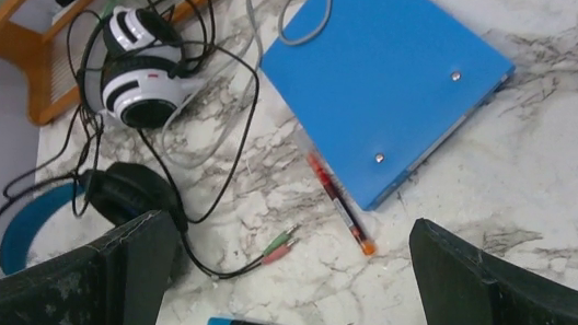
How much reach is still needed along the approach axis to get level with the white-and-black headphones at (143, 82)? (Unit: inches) The along-axis distance from the fingertips to the white-and-black headphones at (143, 82) works out to 12.1 inches.
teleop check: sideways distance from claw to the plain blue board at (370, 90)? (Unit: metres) The left/right gap between the gripper fingers and the plain blue board at (370, 90) measures 0.068 metres to the right.
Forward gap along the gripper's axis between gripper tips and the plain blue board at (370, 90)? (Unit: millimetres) Counting only the direction the gripper points, the plain blue board at (370, 90) is ahead of the jaw tips by 220 millimetres.
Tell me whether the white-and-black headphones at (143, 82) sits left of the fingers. yes
